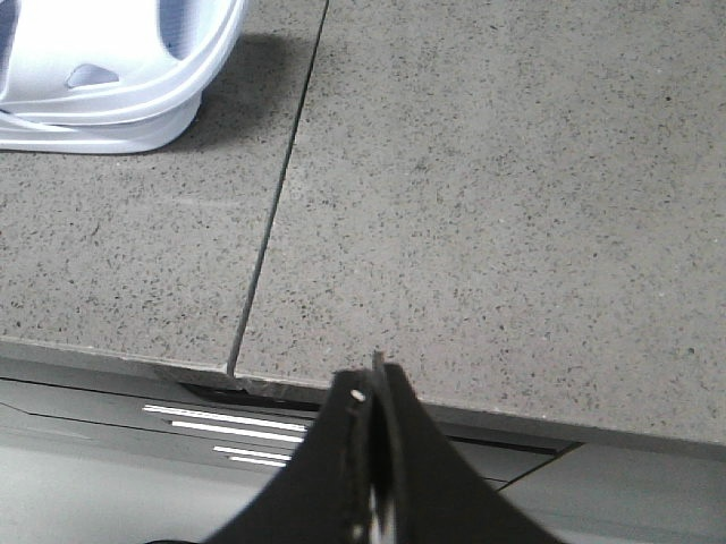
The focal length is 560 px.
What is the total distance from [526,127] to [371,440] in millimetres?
301

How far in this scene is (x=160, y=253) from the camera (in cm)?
32.5

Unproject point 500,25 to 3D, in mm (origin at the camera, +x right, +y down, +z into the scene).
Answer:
(100, -165, 399)

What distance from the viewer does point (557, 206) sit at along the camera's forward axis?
32.8 cm

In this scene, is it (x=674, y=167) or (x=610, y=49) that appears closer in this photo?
(x=674, y=167)

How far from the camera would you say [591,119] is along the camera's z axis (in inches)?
14.02

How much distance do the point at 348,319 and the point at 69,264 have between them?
0.165 metres

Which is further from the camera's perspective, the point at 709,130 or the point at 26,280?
the point at 709,130

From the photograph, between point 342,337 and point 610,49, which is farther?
point 610,49

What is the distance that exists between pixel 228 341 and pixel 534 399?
160 millimetres

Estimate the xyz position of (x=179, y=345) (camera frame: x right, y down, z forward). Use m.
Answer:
(-0.096, 0.046, 0.298)

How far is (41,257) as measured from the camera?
326 millimetres

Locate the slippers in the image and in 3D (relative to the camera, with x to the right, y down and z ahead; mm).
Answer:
(108,79), at (-139, -99, 311)

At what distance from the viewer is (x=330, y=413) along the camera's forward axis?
0.093 meters

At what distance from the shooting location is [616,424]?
27.0 centimetres

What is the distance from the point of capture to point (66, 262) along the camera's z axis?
32.4 cm

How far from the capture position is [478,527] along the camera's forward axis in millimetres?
63

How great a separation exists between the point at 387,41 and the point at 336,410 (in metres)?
0.353
